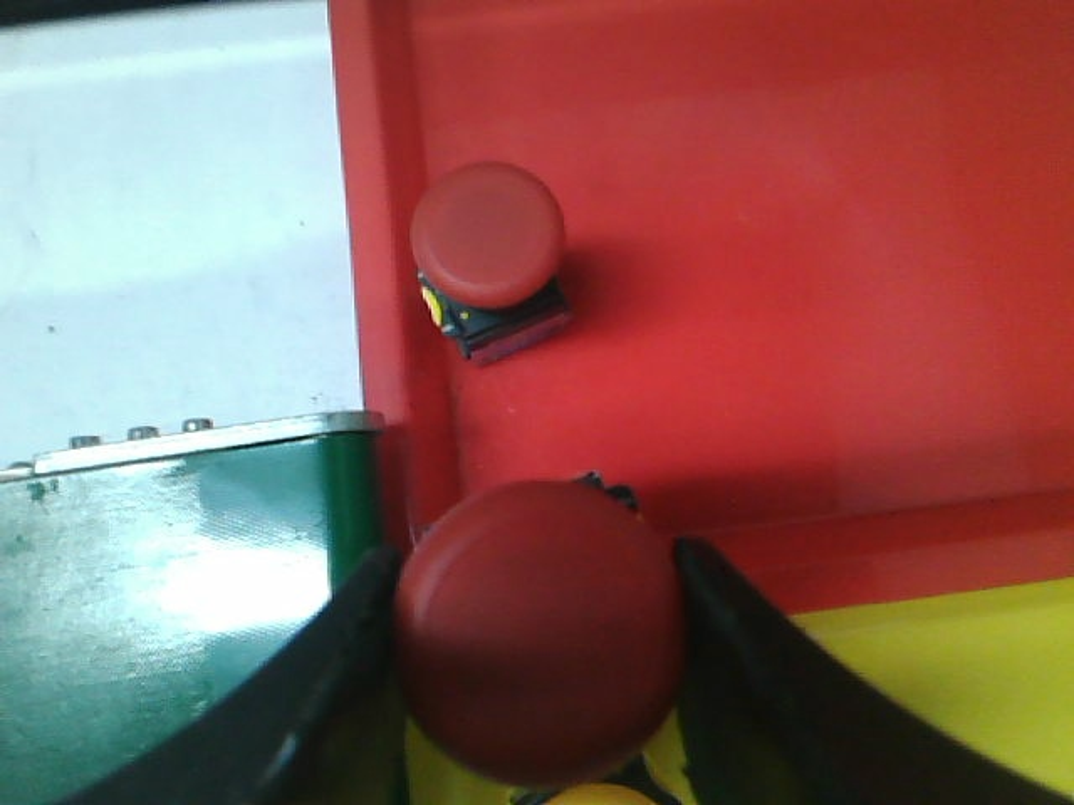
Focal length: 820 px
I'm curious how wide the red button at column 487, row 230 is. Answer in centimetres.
About 3.8 centimetres, judging by the image.
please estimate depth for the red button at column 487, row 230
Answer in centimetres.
It's 20.7 centimetres away.
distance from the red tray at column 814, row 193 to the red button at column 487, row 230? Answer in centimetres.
Roughly 13.8 centimetres.
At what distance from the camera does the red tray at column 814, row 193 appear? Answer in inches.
The red tray at column 814, row 193 sits about 11.3 inches away.
